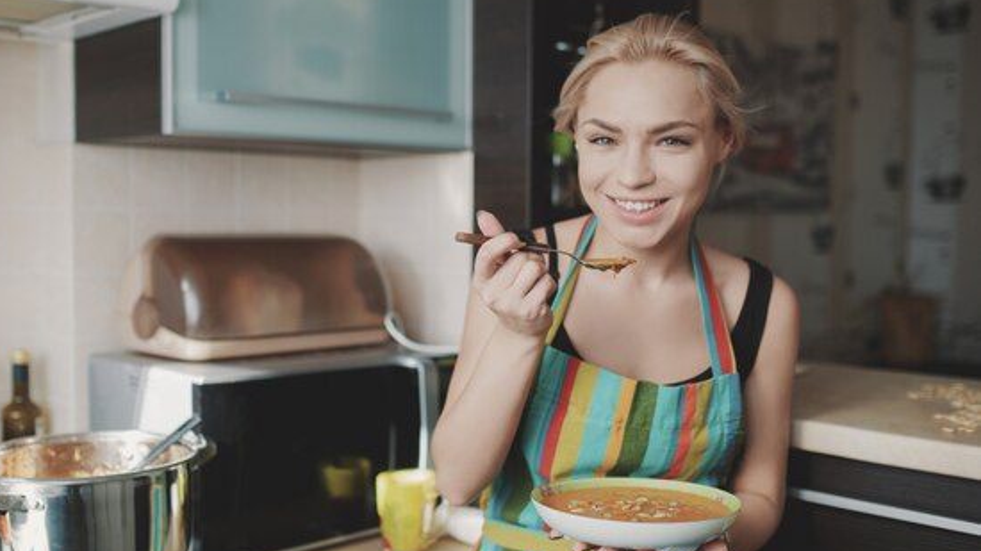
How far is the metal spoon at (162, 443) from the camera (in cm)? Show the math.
Edge pixels: (132, 469), (200, 417)
Actual span parallel to the image plane ≈ 11.6 cm
Span in the image = sqrt((200 - 132)^2 + (469 - 417)^2) = 86 px
Focal length ≈ 1070 px
Depth = focal length * actual span / span in the image = 1070 * 11.6 / 86 = 144.3 cm
